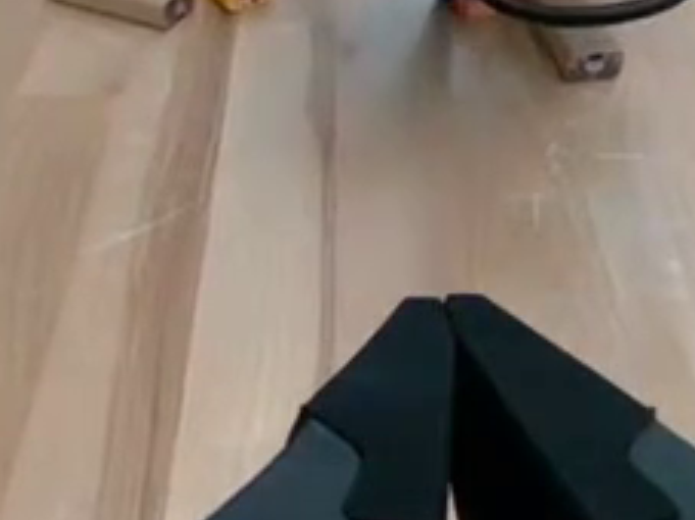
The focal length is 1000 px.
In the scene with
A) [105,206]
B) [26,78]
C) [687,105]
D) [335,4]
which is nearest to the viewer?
[105,206]

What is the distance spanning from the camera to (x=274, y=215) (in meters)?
0.36

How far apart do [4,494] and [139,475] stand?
1.49 inches

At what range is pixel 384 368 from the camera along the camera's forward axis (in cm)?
8.5

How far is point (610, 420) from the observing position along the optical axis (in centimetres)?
7.5

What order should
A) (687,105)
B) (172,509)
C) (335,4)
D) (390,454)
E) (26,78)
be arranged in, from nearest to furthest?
(390,454), (172,509), (687,105), (26,78), (335,4)

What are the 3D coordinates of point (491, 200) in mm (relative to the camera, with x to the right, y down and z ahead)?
(53, -23, 368)

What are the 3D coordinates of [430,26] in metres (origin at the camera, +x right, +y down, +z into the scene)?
(0.039, -0.110, 0.455)

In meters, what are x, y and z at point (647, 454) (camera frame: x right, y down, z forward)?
(0.021, 0.013, 0.070)

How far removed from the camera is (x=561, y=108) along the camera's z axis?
40.7cm

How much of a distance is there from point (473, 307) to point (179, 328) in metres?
0.24

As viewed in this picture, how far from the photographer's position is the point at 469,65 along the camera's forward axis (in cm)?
43.1

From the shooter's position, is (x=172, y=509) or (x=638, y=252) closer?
(x=172, y=509)

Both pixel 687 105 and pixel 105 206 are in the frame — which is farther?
pixel 687 105

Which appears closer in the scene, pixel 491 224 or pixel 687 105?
pixel 491 224

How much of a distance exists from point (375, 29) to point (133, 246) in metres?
0.17

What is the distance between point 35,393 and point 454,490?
244 mm

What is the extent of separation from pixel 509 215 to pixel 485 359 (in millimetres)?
279

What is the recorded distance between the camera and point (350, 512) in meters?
0.06

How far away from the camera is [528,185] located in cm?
37.3

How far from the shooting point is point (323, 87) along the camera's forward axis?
42.3 cm

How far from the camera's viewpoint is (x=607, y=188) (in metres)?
0.37
